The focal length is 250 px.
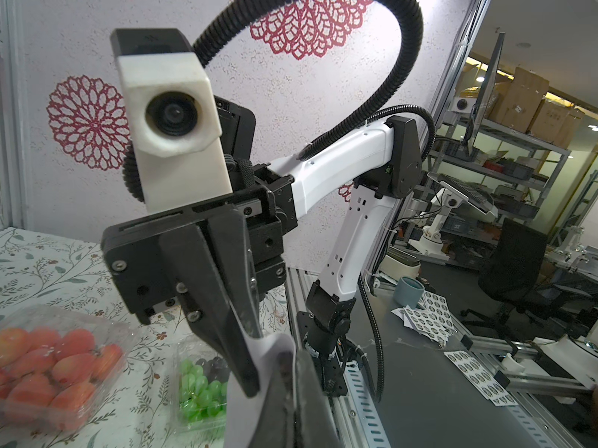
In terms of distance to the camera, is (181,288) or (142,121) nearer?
(142,121)

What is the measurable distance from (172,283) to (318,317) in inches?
14.92

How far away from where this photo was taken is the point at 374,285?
855mm

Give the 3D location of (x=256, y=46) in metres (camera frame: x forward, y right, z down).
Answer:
(0.588, -0.100, -0.393)

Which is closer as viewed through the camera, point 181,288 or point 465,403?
point 181,288

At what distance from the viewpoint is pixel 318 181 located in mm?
270

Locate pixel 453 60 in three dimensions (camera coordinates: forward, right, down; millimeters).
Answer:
(628, 390, -387)

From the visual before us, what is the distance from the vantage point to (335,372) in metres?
0.079

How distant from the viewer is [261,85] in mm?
617

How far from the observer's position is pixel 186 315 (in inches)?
5.48

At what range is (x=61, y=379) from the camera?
1.014 feet

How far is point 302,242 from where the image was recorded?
0.792 m

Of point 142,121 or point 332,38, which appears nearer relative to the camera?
point 142,121

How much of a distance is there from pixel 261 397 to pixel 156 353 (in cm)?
40.7

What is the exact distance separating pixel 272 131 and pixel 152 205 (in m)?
0.569

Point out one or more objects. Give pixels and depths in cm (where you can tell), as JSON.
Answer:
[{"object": "green-and-black grape box", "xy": [200, 388], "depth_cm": 35.2}, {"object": "white sticker sheet", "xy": [267, 351]}]

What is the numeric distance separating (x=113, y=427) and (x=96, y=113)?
2.033 feet

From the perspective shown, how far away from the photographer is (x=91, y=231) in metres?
0.689
